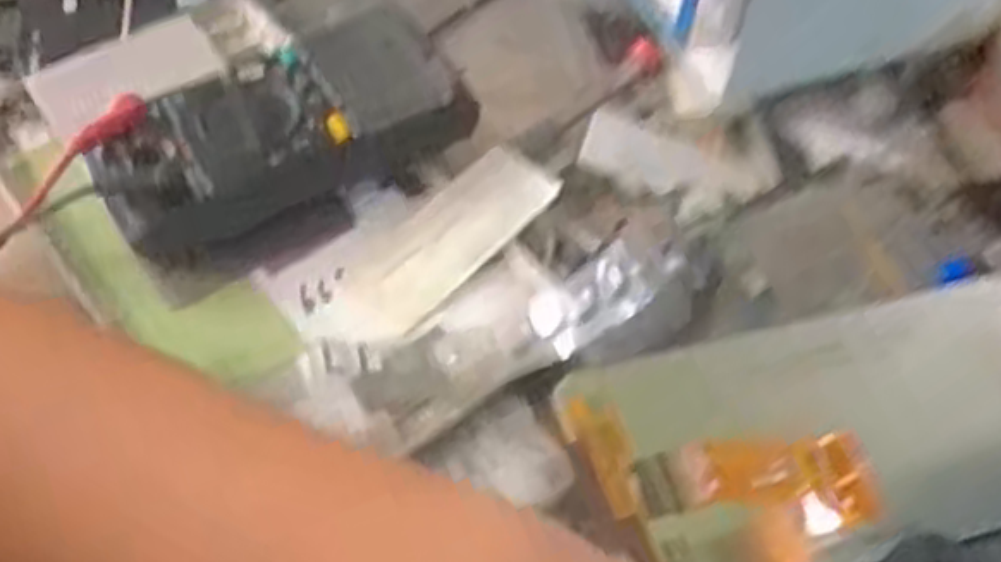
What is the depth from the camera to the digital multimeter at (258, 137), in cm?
42.2
